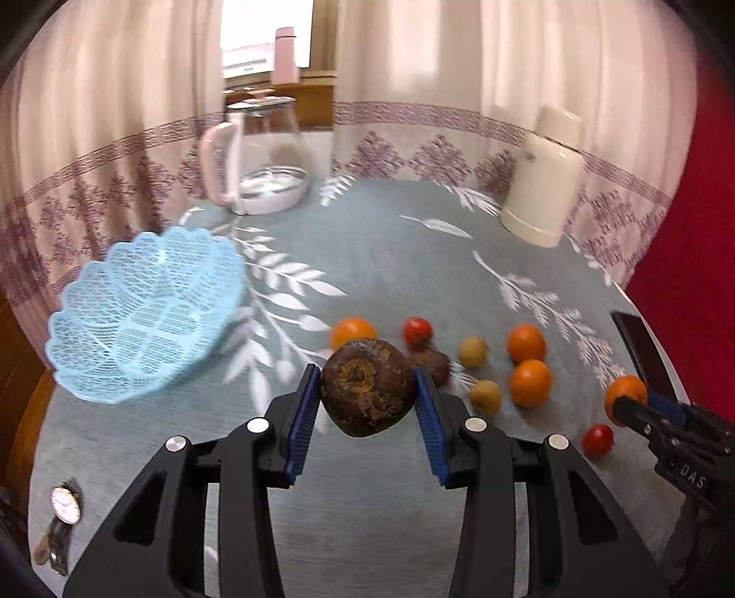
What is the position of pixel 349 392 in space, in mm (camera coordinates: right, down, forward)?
(-6, 34, 103)

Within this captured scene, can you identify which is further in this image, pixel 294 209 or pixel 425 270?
pixel 294 209

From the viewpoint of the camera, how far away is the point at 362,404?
0.100m

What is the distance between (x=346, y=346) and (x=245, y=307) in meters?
0.185

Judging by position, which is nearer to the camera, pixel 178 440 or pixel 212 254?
pixel 178 440

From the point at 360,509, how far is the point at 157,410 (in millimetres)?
170

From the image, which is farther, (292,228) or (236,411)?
(292,228)

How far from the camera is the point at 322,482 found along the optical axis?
0.150 metres

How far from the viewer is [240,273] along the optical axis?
0.230 meters

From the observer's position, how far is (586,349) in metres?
0.242

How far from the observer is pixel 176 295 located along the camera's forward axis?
0.853 ft

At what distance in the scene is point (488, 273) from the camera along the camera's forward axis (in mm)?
329

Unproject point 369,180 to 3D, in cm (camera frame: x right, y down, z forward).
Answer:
(0.9, -24.7, 54.4)

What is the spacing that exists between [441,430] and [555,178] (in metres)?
0.451

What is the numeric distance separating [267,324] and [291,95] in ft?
1.798

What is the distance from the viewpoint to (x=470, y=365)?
0.718 feet

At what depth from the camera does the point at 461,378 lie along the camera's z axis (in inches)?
8.61

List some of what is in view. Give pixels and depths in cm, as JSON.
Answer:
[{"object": "dark fruit", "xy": [368, 387], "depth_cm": 10.3}, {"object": "basket", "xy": [143, 313], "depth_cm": 23.2}]
